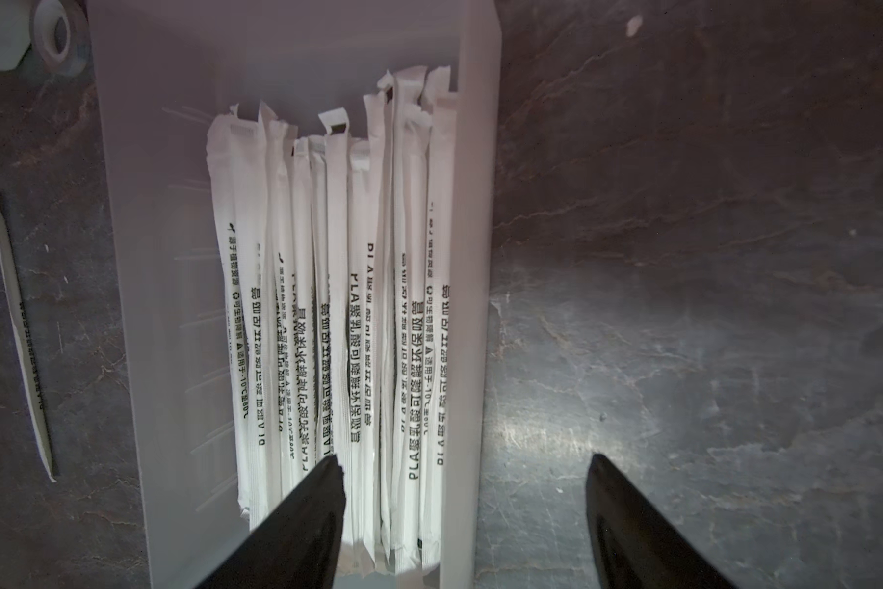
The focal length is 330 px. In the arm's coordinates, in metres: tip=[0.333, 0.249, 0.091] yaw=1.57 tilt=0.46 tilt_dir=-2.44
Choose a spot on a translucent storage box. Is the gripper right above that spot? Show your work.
Translucent storage box: at (187, 58)
Where the gripper would land: (508, 377)
Offset right in the image ≈ -0.175 m
Offset up in the image ≈ 0.156 m
Image right, in the arm's axes = (cos(yaw), sin(yaw)) = (cos(1.57), sin(1.57)) = (0.001, 1.000)
Image up, in the arm's axes = (-sin(yaw), cos(yaw)) = (-1.000, 0.001)
Move = offset right × image right + offset up × image up = -0.175 × (0.001, 1.000) + 0.156 × (-1.000, 0.001) = (-0.156, -0.175) m
Target = tip + move = (0.333, 0.249) + (-0.156, -0.175) = (0.177, 0.074) m
Distance to move = √((-0.156)² + (-0.175)²) = 0.234 m
Lined up (within 0.02 m)? 0.234 ≥ 0.02, so no
